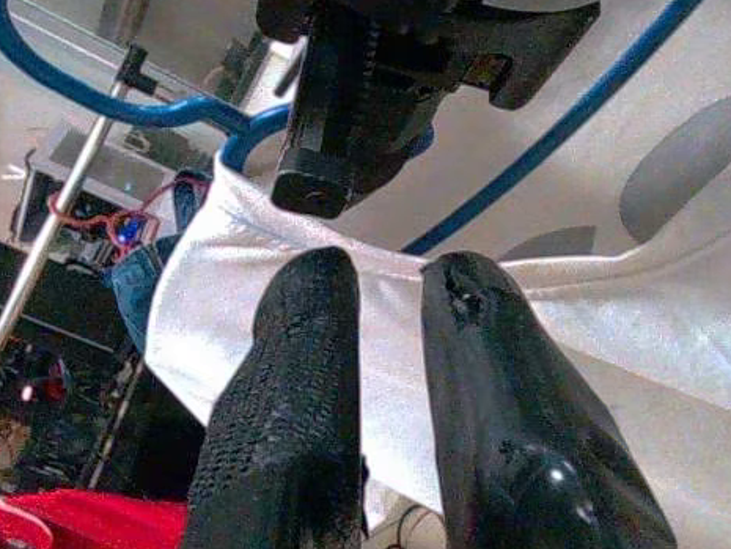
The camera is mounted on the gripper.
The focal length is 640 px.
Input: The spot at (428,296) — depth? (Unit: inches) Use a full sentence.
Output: The spot at (428,296) appears at a camera distance of 3.8 inches.
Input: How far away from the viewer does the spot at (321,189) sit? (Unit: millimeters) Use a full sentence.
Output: The spot at (321,189) lies at roughly 147 millimeters from the camera.
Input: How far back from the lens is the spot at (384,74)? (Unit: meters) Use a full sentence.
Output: The spot at (384,74) is at a depth of 0.143 meters.
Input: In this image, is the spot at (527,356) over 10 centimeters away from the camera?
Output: No.
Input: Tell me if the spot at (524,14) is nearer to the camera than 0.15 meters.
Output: Yes.
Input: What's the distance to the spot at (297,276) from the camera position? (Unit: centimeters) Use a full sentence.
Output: From the viewpoint of this photo, the spot at (297,276) is 8.4 centimeters away.
